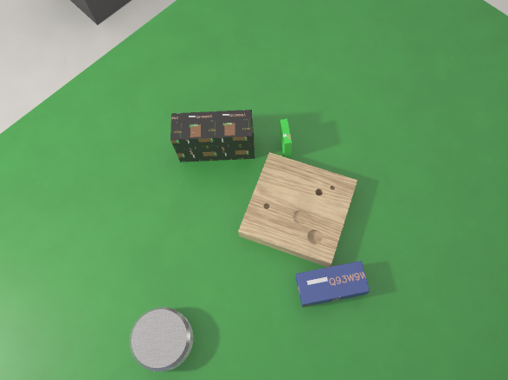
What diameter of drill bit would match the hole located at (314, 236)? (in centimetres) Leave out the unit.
2
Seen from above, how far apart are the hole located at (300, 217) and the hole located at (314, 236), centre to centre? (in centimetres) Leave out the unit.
4
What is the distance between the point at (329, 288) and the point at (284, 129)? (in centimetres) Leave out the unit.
25
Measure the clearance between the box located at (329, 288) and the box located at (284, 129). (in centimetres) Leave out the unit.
19
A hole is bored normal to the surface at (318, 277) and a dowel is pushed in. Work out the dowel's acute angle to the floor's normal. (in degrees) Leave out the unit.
0
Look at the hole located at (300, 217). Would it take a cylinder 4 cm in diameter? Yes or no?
no
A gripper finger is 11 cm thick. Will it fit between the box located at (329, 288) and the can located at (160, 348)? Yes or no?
yes
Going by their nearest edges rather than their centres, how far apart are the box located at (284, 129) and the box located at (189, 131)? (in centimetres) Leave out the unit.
4
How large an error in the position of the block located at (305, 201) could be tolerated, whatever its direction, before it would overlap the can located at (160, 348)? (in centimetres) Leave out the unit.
14
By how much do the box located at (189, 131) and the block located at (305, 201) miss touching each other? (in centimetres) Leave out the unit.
2
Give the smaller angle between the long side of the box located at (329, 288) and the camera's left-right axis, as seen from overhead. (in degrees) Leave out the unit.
11
